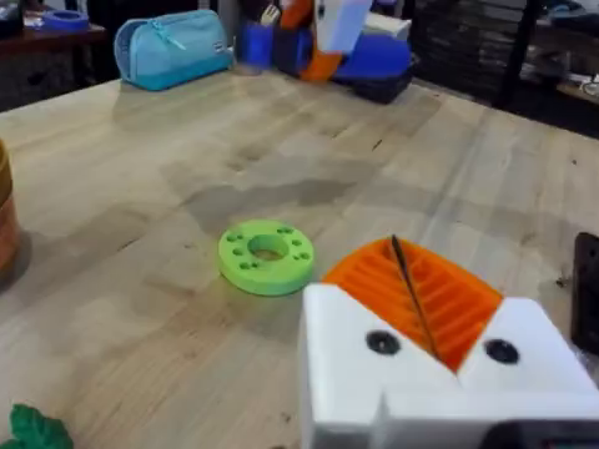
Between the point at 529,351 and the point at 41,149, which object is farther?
the point at 41,149

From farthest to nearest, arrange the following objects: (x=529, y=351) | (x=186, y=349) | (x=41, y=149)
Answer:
(x=41, y=149)
(x=186, y=349)
(x=529, y=351)

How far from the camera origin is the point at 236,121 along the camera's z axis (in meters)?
0.680

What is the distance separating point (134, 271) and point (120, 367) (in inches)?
3.96

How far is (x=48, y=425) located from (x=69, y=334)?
9.2 centimetres

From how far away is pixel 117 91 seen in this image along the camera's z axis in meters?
0.704

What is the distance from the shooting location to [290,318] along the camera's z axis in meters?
0.380

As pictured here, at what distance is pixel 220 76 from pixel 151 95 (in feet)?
0.539

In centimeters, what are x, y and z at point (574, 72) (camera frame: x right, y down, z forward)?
(96.5, -53.2, 163.6)

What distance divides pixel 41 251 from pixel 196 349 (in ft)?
0.583

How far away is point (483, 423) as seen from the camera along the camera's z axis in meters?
0.085

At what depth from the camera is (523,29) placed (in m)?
1.497

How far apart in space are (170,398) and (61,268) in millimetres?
163

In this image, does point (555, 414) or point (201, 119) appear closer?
point (555, 414)

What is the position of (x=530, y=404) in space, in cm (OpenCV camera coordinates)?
(4.4, 3.5, 8.8)

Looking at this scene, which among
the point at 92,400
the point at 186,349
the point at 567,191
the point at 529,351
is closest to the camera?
the point at 529,351

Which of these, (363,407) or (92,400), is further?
(92,400)

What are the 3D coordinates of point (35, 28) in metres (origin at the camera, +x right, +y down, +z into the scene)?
(-0.726, -0.540, 1.228)

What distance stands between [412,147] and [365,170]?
126 mm

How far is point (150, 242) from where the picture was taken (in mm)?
430

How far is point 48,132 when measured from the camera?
1.858 ft

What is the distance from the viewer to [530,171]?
2.287 ft

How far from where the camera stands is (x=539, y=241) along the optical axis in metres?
0.541
